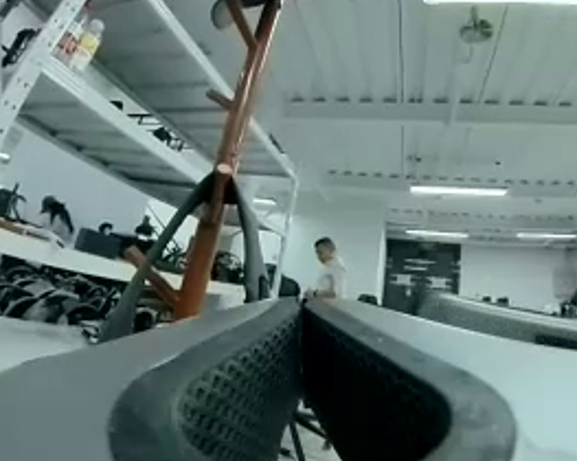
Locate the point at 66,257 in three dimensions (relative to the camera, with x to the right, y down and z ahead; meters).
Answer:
(-0.578, 0.097, 0.804)

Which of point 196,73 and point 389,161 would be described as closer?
point 196,73

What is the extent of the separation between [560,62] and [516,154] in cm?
173.4

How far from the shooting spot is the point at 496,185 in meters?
4.10

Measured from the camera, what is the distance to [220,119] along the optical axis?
5.455ft

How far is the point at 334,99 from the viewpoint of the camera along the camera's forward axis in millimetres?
3110

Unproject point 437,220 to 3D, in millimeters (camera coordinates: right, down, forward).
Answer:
(2514, -90, 5385)

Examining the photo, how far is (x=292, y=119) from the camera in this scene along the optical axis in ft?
10.68

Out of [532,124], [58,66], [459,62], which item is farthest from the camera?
[532,124]

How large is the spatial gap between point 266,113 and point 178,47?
82.94 inches

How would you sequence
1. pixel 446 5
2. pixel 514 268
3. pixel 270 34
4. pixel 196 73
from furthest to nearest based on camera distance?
pixel 514 268, pixel 446 5, pixel 196 73, pixel 270 34

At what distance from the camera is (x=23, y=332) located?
1120mm

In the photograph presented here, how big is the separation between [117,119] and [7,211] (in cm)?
549.6

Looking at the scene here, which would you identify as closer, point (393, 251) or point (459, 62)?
point (459, 62)

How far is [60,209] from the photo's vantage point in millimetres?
3698

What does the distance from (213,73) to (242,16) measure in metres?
0.94

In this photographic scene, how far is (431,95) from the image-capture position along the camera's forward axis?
2.72 metres

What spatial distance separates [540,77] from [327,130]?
230.3 cm

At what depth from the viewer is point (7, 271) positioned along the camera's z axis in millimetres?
2166

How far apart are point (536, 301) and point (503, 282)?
28.95 inches

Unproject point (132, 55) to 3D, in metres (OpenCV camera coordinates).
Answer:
(-0.686, -0.717, 1.211)

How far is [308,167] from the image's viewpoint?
16.600 ft

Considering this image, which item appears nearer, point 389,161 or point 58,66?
point 58,66
